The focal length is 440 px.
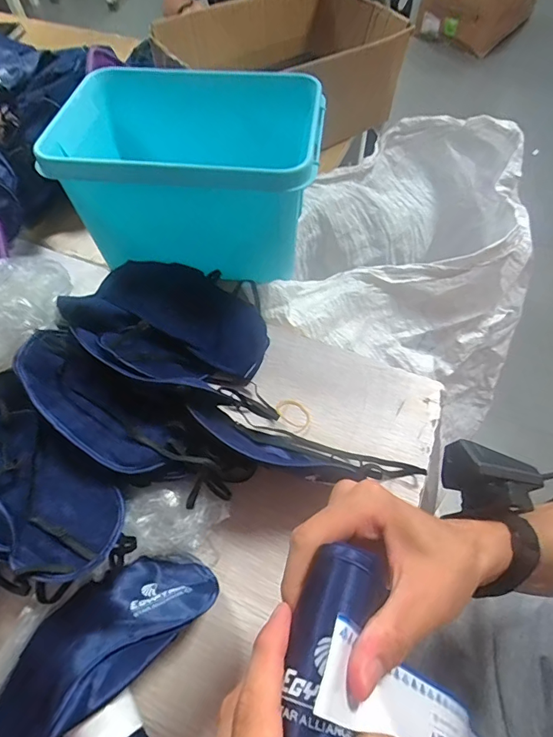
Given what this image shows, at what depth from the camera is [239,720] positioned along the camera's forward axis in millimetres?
168

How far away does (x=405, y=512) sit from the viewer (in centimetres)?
24.0

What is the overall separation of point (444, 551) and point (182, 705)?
23.3cm

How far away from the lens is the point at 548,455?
143.2 cm

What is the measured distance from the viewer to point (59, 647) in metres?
0.32

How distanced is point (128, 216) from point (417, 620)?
45.5 centimetres

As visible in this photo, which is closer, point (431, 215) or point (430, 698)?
point (430, 698)

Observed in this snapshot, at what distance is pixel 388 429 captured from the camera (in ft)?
1.45

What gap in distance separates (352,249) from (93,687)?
2.057ft

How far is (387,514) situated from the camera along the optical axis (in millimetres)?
229

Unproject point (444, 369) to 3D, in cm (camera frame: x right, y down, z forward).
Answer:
(25.2, 0.2, 66.4)

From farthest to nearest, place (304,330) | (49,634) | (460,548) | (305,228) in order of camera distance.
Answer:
(305,228) → (304,330) → (49,634) → (460,548)

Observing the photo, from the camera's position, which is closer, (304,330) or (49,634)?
(49,634)

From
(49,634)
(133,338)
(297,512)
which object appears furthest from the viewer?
(133,338)

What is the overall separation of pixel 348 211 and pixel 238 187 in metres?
0.31

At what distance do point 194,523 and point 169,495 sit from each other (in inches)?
1.26

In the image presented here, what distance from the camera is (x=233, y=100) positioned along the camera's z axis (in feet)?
1.72

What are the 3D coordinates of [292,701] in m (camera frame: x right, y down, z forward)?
(0.006, 0.131, 0.176)

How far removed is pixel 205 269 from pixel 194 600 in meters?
0.36

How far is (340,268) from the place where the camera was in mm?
726

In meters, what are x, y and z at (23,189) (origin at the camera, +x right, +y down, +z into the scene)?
(-0.321, -0.227, 0.564)

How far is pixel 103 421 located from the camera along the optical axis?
15.60 inches

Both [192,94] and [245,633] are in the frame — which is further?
[192,94]
